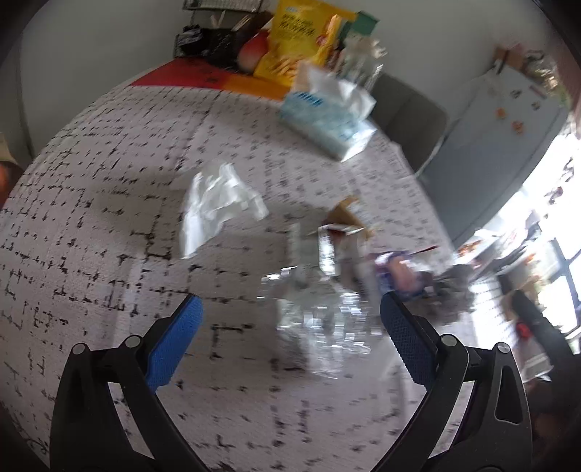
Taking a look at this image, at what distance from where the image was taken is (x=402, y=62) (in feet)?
2.24

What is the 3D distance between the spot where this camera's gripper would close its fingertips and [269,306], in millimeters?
41

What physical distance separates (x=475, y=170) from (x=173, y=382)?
1.31 metres

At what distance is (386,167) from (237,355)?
1.295 ft

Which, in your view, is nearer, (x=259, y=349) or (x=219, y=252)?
(x=259, y=349)

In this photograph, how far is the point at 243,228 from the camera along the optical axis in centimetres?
19.8

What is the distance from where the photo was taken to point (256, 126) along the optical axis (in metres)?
0.32

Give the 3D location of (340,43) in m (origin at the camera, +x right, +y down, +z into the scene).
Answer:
(0.177, -0.668, 0.565)

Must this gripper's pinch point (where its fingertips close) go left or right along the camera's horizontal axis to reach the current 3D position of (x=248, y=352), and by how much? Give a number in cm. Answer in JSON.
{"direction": "left", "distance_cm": 2.8}

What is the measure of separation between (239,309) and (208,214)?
7.7 centimetres

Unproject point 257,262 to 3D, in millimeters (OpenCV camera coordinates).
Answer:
(-27, 24, 182)

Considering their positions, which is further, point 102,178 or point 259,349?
point 102,178

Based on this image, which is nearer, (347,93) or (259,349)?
(259,349)

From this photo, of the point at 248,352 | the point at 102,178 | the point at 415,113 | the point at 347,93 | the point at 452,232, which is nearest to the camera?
the point at 248,352

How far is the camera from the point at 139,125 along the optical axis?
242 millimetres

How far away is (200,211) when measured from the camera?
0.16m

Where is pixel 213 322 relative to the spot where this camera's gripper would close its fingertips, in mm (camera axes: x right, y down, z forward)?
(-53, 28, 11)

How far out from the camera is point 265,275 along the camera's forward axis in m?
0.18

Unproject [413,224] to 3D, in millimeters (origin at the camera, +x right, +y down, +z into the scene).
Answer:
(184, -13, 299)

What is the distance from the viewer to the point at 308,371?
0.14 meters

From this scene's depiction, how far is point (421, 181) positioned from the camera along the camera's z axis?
3.586ft

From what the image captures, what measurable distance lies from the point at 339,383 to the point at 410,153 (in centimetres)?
78.8

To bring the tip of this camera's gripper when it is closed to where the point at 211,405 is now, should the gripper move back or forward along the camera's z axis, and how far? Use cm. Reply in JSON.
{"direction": "back", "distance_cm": 2.5}

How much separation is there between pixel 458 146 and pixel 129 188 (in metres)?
1.38

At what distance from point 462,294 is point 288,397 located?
7.24 inches

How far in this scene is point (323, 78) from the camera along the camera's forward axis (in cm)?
28.1

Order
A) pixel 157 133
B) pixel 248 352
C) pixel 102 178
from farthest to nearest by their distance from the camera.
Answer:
pixel 157 133 → pixel 102 178 → pixel 248 352
